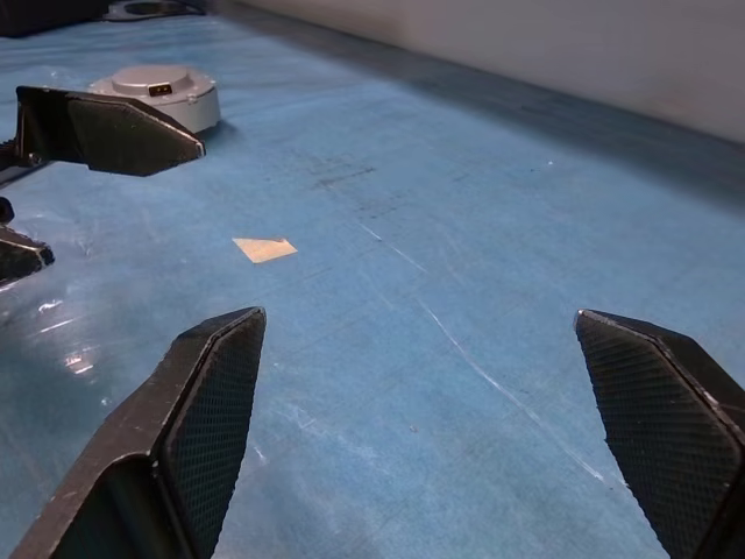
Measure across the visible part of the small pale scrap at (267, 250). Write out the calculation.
Physical span ≈ 2.9 cm
Edges: (242, 250), (296, 250)
Apparent span = 296 − 242 = 54 px
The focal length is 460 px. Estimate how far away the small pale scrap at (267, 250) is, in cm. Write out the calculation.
Depth = focal length × physical span ÷ apparent span = 460 × 2.9 ÷ 54 = 24.7 cm
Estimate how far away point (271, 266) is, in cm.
23.8
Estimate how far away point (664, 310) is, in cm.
21.9
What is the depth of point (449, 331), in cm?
20.4
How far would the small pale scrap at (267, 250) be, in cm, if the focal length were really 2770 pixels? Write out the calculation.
Depth = focal length × physical span ÷ apparent span = 2770 × 2.9 ÷ 54 = 148.8 cm
